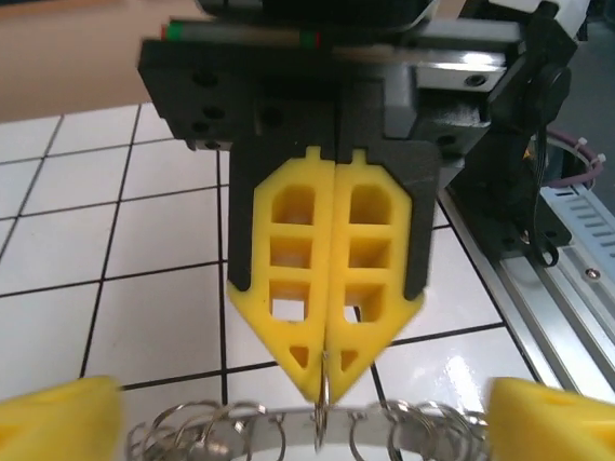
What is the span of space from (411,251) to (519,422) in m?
0.044

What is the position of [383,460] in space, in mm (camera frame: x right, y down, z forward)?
(44, 133, 243)

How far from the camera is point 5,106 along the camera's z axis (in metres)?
0.598

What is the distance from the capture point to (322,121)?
10.7 centimetres

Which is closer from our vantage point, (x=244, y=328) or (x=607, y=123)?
(x=244, y=328)

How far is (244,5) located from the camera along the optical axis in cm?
11.5

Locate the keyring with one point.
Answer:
[321,423]

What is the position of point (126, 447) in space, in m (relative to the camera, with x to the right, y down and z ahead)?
(-0.111, 0.134, 0.256)

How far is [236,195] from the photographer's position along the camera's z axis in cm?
10.4

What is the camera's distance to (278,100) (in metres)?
0.108

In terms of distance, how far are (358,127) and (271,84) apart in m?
0.025

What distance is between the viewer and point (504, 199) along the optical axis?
36.4cm

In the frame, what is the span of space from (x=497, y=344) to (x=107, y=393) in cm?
27.1

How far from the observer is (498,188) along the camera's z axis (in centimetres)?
36.9

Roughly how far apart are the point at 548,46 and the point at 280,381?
28.5cm

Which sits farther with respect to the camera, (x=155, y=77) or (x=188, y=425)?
(x=188, y=425)

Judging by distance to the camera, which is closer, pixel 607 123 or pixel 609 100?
pixel 607 123

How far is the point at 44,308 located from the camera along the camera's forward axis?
0.332 metres
